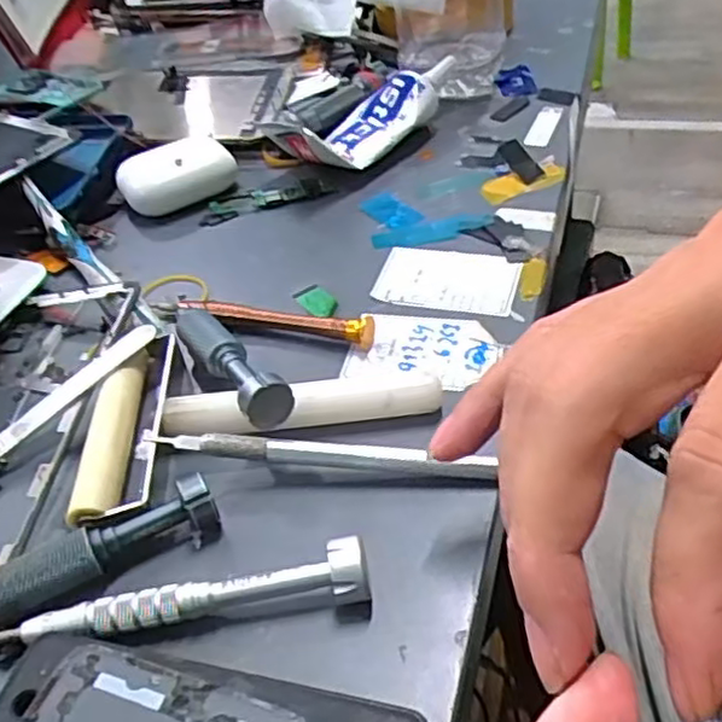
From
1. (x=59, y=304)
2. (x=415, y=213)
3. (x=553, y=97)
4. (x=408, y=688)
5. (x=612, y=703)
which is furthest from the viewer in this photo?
(x=553, y=97)

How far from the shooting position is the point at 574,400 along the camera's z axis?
0.512ft

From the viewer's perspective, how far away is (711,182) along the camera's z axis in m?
1.614

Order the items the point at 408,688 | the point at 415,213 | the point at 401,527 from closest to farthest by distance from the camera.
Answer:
the point at 408,688
the point at 401,527
the point at 415,213

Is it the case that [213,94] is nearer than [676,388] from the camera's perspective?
No

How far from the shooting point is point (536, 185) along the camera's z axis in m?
0.381

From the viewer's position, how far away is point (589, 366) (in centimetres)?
15.8

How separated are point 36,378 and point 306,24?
299 mm

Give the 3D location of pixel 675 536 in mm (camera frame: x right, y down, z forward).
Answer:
(62, 35, 152)

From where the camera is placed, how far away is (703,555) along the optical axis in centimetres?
14.8

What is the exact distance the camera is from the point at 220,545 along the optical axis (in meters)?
0.247

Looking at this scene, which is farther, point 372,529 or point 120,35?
point 120,35

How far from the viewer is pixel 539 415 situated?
161mm

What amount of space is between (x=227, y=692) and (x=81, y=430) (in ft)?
0.438

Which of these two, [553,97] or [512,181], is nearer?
[512,181]

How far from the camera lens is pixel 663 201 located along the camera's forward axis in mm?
1599

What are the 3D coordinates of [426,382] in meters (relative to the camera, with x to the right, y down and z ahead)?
(0.023, 0.007, 0.269)

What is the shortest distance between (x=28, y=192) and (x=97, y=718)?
275 mm

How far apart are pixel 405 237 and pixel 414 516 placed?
156mm

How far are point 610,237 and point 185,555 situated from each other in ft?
4.731

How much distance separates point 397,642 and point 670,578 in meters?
0.089

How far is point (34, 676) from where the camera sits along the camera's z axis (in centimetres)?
20.2

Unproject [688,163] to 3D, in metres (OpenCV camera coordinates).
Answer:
(0.716, -0.431, 1.687)
